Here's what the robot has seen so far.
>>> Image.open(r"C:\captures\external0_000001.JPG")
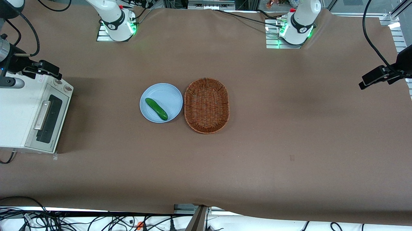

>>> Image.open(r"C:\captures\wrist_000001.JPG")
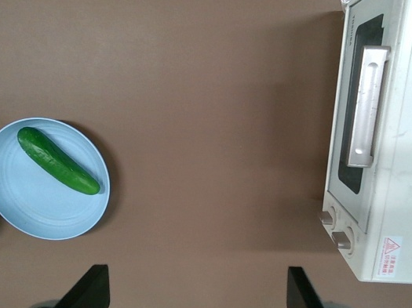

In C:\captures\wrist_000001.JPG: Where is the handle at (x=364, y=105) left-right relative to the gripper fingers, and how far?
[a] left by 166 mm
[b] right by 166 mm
b

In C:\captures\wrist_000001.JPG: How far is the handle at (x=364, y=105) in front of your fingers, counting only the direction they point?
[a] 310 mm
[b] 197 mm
b

